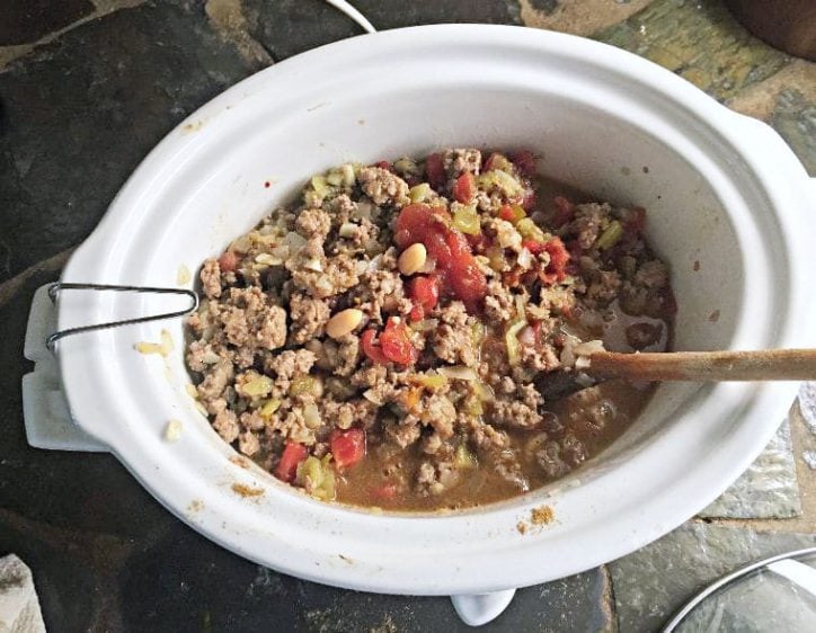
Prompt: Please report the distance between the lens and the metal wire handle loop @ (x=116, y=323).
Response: about 21.4 inches

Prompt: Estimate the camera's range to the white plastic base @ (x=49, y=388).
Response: about 22.1 inches

